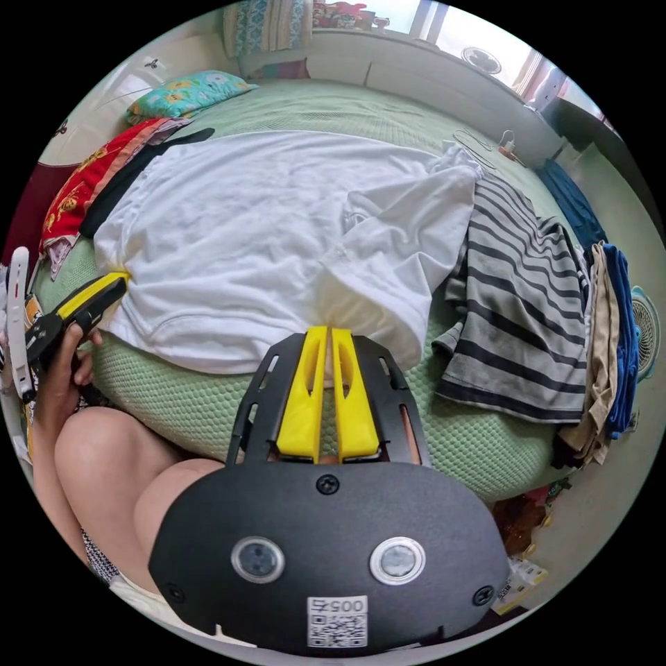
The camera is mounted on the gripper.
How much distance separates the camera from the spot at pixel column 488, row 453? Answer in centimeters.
It's 13.4cm away.
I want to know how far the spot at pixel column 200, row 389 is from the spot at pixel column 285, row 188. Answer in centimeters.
approx 23.1cm
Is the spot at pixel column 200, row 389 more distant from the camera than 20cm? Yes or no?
no
